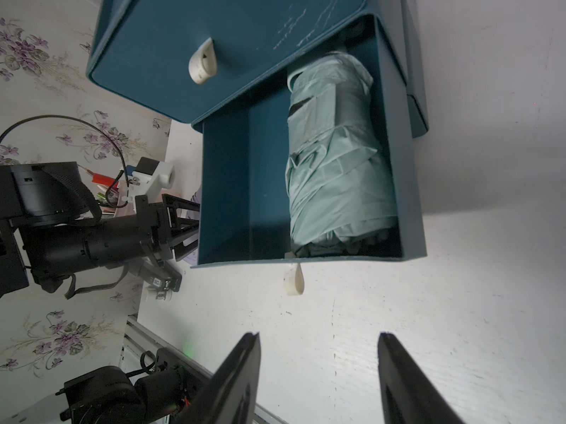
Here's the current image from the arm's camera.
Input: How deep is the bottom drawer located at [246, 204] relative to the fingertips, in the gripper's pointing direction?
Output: 17.4 cm
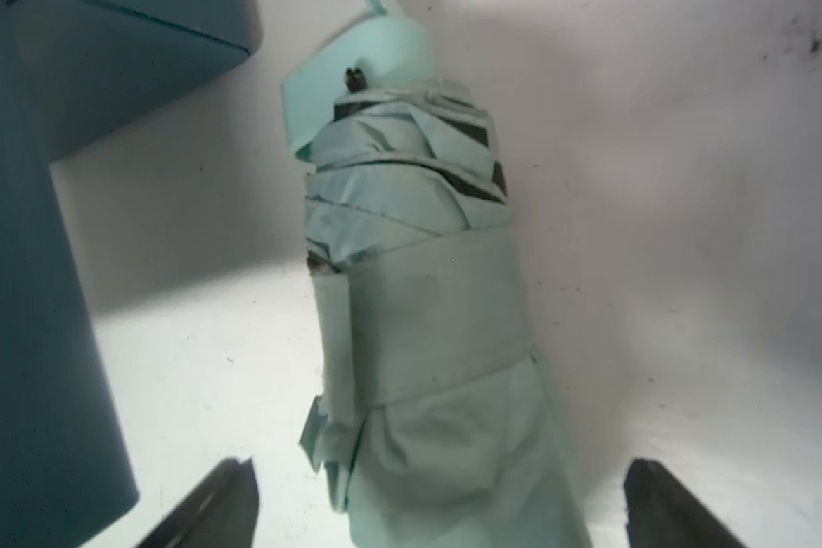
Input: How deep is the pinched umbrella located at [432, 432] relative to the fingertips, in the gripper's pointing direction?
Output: 0.5 cm
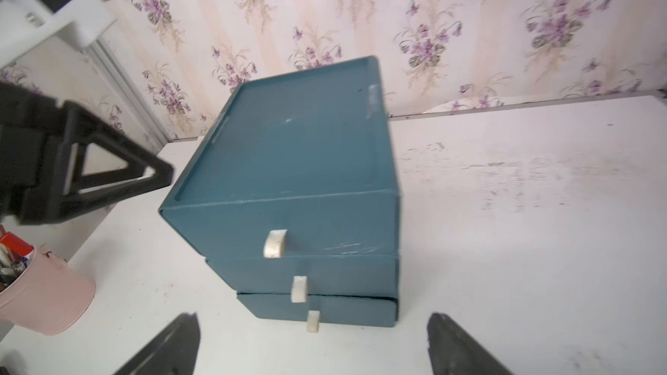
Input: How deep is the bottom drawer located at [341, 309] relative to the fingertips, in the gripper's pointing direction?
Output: 13.2 cm
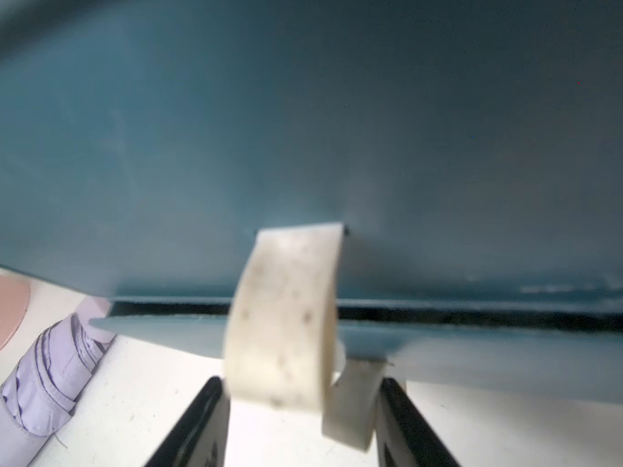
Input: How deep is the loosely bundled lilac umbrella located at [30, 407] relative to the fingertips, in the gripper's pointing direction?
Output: 10.1 cm
